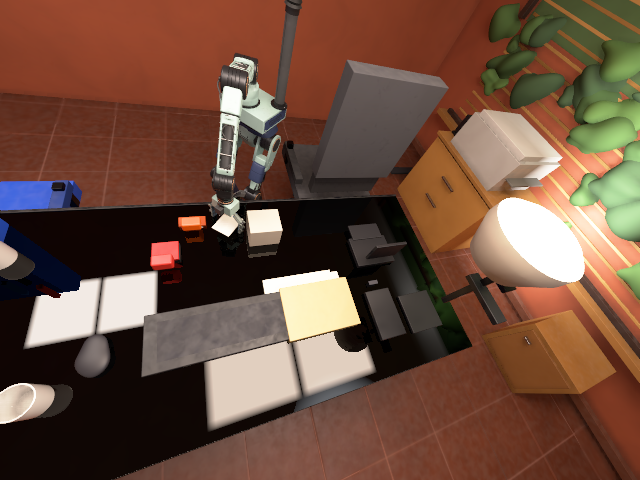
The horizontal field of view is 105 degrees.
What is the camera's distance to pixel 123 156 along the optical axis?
2.096 metres

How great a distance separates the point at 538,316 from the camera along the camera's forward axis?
2272mm

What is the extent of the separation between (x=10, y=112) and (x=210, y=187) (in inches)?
65.90

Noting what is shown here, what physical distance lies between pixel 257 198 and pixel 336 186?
545 mm

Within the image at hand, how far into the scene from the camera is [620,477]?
6.130 ft

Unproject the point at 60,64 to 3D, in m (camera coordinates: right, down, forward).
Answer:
(-2.138, -1.446, 2.031)

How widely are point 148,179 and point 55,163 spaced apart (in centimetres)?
63.7

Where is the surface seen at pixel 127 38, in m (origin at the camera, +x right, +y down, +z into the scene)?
(-1.565, -1.638, 2.004)

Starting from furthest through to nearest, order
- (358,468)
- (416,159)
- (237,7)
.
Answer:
(416,159)
(237,7)
(358,468)

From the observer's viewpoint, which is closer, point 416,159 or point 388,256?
point 388,256

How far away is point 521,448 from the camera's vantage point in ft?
5.831

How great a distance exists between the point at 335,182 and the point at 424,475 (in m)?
1.913

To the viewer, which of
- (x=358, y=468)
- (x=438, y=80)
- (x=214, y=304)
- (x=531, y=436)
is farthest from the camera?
(x=531, y=436)

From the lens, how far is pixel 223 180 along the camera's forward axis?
0.910 m

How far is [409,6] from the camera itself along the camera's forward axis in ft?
7.678

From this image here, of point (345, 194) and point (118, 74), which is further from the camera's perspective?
point (118, 74)

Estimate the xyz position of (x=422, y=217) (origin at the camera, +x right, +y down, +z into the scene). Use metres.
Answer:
(1.063, -0.233, 2.556)

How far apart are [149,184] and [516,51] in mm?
3398

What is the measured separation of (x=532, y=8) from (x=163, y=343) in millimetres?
3494

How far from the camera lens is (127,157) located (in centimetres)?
210.1

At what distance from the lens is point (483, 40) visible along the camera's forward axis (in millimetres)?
2470

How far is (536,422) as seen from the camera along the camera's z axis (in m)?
1.906
